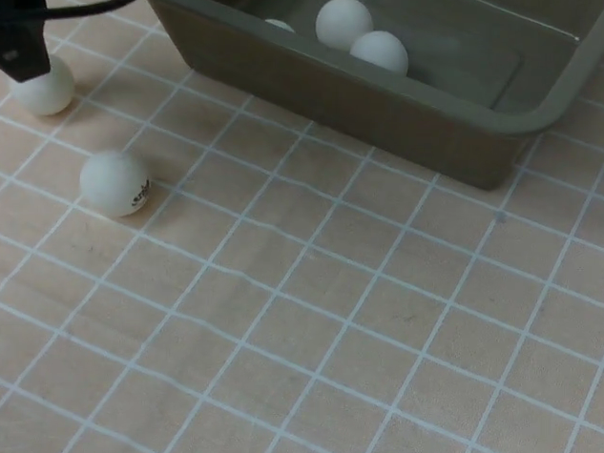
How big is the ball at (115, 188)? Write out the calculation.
True size ≈ 3.9 cm
Edge pixels: (115, 151), (115, 216)
Apparent size = 216 − 151 = 65 px
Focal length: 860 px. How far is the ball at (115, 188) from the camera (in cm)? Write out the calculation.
Distance from the camera = focal length × true size / apparent size = 860 × 3.9 / 65 = 51.6 cm
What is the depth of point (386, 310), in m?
0.512
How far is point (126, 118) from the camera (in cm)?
58.3
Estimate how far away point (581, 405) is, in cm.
48.3
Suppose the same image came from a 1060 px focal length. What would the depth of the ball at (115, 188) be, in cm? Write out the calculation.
Distance from the camera = focal length × true size / apparent size = 1060 × 3.9 / 65 = 63.6 cm
